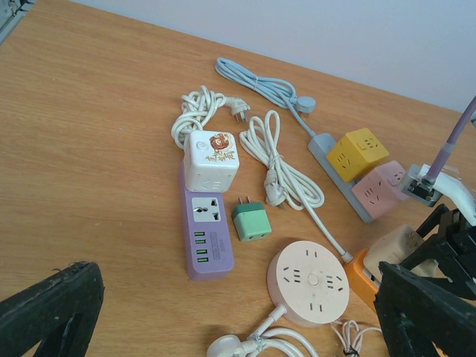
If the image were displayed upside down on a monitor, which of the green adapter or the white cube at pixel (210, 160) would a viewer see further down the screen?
the white cube

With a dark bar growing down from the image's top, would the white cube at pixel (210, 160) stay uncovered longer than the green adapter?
no

